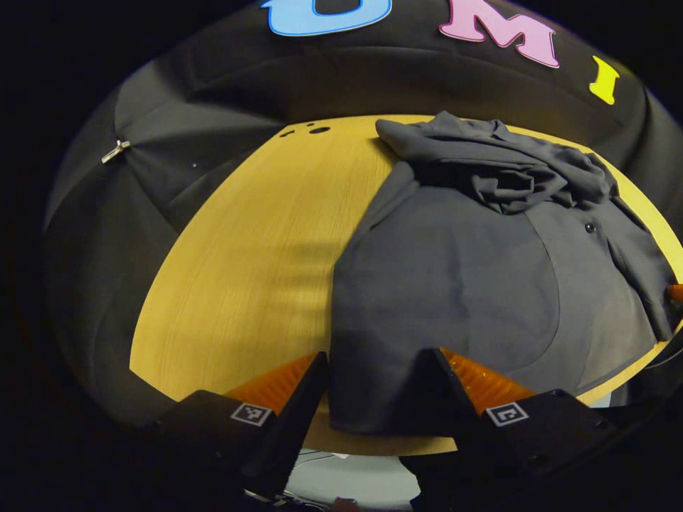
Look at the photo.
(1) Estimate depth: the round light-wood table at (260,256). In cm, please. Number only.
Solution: 21.7
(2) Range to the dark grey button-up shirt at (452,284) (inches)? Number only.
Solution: 6.2
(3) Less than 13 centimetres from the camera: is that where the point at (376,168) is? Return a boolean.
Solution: false
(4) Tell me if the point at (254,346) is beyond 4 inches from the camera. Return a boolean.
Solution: true
